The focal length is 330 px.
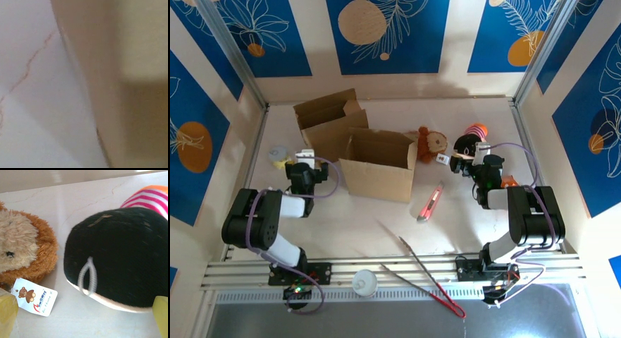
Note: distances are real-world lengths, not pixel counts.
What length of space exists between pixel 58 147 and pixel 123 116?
0.104m

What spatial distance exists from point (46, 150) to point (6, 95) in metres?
0.049

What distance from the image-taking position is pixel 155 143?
97mm

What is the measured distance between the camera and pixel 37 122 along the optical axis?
192 mm

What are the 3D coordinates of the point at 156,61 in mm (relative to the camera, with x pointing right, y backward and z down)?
(15, -67, -5)

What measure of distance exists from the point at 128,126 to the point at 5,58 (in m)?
0.160

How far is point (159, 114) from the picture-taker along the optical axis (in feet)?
0.277

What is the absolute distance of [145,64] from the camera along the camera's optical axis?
67 millimetres

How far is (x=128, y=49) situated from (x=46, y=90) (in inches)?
5.76

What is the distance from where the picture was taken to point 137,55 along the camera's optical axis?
0.064m

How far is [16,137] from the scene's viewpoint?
18.8 cm

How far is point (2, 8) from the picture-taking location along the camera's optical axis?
0.264 metres

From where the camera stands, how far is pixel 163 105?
0.267ft

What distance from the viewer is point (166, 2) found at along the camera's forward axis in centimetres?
5.5

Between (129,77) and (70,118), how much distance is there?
125 millimetres

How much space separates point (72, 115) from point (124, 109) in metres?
0.114

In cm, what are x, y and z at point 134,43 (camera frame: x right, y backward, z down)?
(0.9, -6.2, -0.8)

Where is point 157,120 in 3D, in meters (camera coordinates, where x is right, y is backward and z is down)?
(0.019, -0.087, 0.009)
